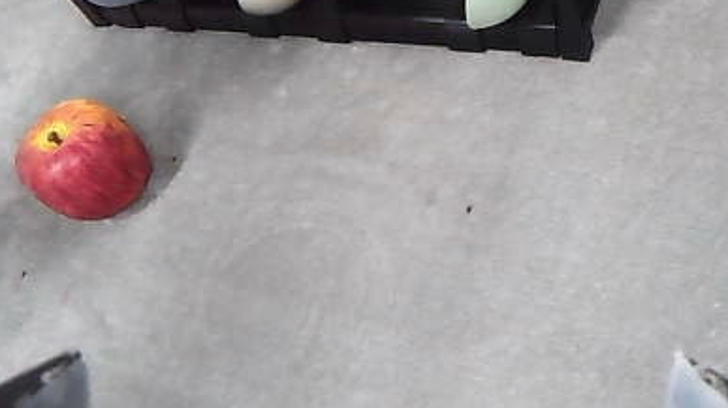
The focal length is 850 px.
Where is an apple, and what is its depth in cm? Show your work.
Pixel: (79, 158)
Opposite edges: (41, 119), (127, 205)
Size in pixels = √((127 - 41)² + (205 - 119)²) = 122 px
Actual size ≈ 7.4 cm
Depth = focal length · actual size / size in pixels = 850 · 7.4 / 122 = 51.6 cm
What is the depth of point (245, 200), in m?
0.53
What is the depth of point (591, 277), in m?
0.43
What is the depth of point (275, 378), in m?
0.46
